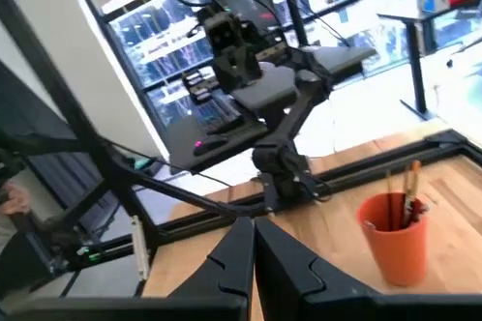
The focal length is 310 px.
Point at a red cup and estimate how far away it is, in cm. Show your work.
Position in the image: (398, 245)
Opposite edges: (381, 194), (419, 283)
Apparent size = √((419 - 381)² + (283 - 194)²) = 97 px
True size ≈ 13.4 cm
Depth = focal length × true size / apparent size = 310 × 13.4 / 97 = 42.8 cm
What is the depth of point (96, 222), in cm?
311.0
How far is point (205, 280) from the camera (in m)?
0.062
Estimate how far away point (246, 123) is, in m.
1.105
